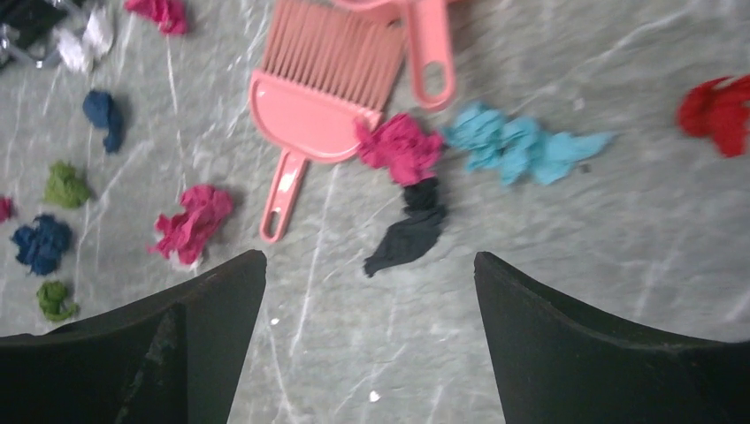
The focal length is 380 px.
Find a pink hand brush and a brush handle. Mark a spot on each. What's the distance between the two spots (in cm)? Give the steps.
Pink hand brush: at (321, 83), depth ≈ 29.8 cm
Brush handle: at (293, 161), depth ≈ 31.4 cm
Difference across the image ≈ 6.4 cm
Depth difference = 31.4 − 29.8 = 1.6 cm
Distance = √(difference across the image² + depth difference²) = √(6.4² + 1.6²) = 6.6 cm
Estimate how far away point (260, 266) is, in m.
0.149
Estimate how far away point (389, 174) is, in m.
0.267
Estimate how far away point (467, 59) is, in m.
0.266
